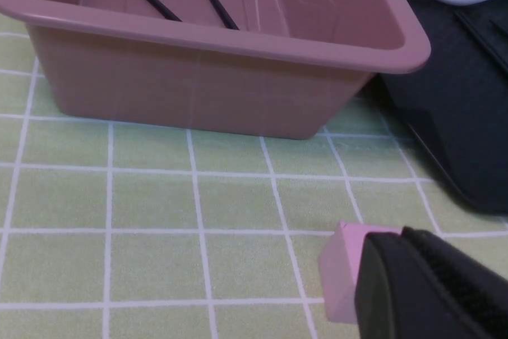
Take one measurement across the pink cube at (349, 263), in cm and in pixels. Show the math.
Actual size ~ 4.7 cm
Edge pixels: (325, 313), (369, 225)
Size in pixels = sqrt((369 - 325)**2 + (313 - 225)**2) = 98 px
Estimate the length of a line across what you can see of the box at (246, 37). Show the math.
Actual size ~ 20.2 cm
Edge pixels: (29, 37), (426, 37)
Size in pixels = 426 - 29 = 397 px
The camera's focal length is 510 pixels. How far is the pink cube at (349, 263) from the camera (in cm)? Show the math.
Distance = focal length * actual size / size in pixels = 510 * 4.7 / 98 = 24.5 cm
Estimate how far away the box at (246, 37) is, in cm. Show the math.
Distance = focal length * actual size / size in pixels = 510 * 20.2 / 397 = 25.9 cm
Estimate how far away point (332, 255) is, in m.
0.25
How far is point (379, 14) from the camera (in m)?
0.30
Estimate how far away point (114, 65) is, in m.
0.25
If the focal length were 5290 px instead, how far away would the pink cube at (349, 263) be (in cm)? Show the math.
Distance = focal length * actual size / size in pixels = 5290 * 4.7 / 98 = 253.7 cm
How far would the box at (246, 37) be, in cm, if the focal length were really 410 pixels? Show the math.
Distance = focal length * actual size / size in pixels = 410 * 20.2 / 397 = 20.9 cm
